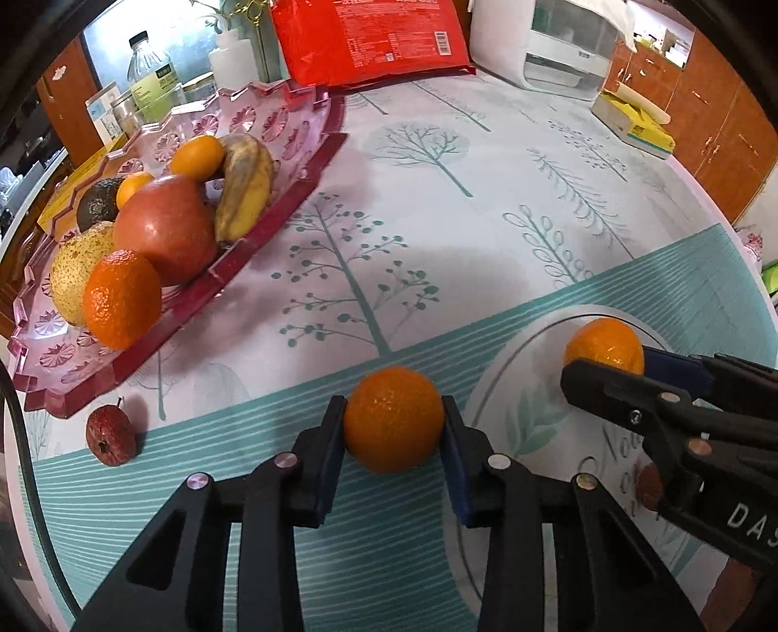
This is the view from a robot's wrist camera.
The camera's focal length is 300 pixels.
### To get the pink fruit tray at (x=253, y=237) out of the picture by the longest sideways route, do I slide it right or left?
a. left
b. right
b

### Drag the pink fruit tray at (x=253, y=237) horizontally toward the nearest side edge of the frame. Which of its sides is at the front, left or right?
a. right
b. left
b

